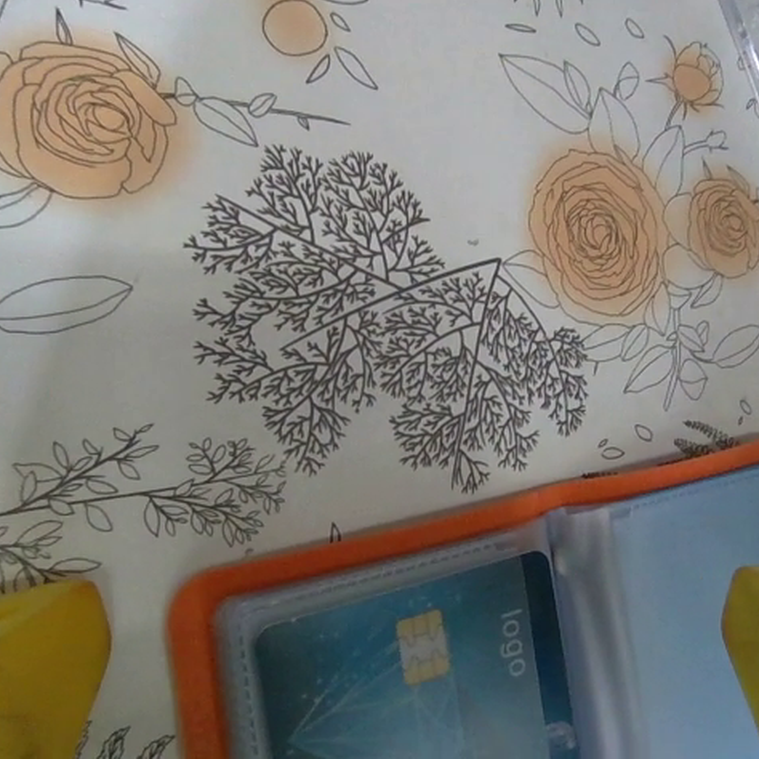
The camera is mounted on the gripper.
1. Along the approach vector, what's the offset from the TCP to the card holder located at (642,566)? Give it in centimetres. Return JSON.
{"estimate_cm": 2.6}
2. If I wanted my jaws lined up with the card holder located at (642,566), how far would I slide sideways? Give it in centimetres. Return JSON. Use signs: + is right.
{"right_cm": 4.7}
